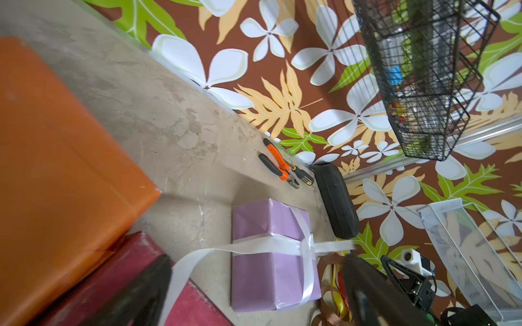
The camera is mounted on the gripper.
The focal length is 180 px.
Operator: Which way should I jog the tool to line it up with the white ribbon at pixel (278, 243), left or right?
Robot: right
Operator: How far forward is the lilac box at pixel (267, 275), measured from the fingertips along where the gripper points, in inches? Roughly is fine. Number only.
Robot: 3
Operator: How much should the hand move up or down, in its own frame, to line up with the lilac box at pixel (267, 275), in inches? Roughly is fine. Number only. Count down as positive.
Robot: 5
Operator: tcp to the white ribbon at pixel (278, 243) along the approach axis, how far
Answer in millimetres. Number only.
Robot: 115
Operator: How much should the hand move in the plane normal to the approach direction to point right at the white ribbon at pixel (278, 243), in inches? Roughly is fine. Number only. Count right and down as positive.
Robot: (1, 5)
